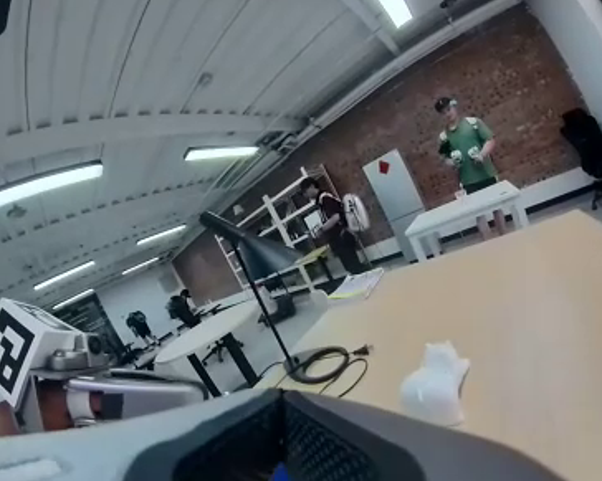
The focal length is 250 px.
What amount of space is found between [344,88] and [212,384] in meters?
3.81

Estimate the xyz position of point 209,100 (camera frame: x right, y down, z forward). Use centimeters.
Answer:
(-86.9, -139.4, 222.5)

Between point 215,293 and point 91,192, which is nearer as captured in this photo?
point 91,192

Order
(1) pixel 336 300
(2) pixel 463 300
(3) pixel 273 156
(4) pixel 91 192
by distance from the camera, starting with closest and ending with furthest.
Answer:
(2) pixel 463 300
(1) pixel 336 300
(4) pixel 91 192
(3) pixel 273 156

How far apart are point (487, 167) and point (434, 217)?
1.02 meters

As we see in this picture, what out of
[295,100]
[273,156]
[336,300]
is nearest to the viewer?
[336,300]

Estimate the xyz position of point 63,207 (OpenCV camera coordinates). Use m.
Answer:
(-2.697, -0.454, 2.187)

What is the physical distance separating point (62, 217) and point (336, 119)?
3.84 m

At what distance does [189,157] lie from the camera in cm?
243.8

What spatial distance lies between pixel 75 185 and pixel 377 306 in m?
3.01

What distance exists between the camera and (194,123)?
230.7cm

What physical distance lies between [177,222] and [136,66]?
3.20 metres

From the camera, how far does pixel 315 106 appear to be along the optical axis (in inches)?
134.52

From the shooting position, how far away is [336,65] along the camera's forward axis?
8.671ft

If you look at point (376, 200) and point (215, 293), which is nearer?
point (376, 200)

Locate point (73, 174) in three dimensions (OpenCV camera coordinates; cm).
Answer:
(-175.2, -56.7, 151.0)

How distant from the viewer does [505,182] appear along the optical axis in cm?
149.4

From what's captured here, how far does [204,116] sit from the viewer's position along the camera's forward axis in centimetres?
239.2

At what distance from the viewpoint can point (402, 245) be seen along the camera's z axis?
9.686 ft

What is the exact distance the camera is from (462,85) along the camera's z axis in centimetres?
250.6

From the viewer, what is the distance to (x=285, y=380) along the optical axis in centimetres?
56.6

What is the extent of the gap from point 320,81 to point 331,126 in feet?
2.52

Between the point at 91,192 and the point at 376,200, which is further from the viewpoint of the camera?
the point at 376,200
